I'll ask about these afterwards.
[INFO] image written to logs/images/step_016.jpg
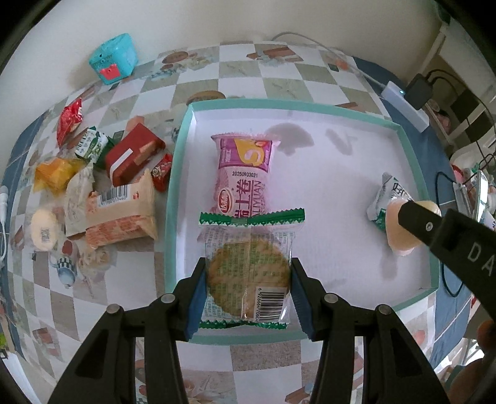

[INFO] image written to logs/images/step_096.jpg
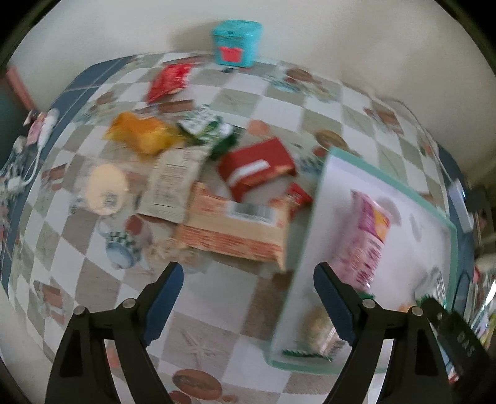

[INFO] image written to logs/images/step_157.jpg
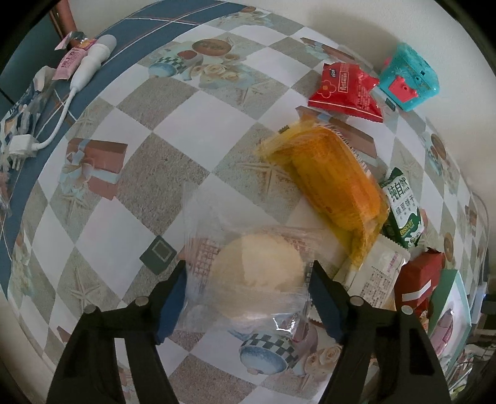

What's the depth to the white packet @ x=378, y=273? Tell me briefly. About 11.5 cm.
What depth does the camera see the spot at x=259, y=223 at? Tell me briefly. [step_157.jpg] Estimated at 13.4 cm.
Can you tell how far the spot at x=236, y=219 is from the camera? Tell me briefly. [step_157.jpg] 13.3 cm, roughly.
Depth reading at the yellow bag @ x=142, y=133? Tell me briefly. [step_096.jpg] 17.5 cm.
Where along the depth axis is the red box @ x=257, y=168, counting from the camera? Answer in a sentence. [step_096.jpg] The camera is 18.1 cm from the red box @ x=257, y=168.
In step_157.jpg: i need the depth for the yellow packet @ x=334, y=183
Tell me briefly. 10.5 cm.
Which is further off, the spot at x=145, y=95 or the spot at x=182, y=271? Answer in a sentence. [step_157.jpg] I think the spot at x=145, y=95.
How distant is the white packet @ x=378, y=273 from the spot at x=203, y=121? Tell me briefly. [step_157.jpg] Looks like 18.6 cm.
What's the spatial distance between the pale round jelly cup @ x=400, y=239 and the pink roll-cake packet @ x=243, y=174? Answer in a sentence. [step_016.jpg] They're about 12.9 cm apart.
